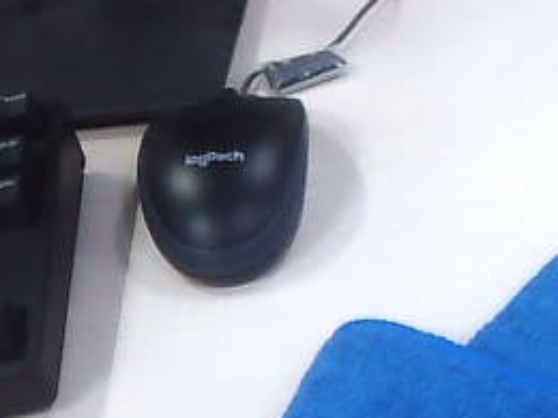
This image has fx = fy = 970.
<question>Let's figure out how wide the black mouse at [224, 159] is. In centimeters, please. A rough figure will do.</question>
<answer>That'd be about 6 cm.</answer>
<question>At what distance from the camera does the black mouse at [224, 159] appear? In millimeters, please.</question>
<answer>Around 332 mm.</answer>
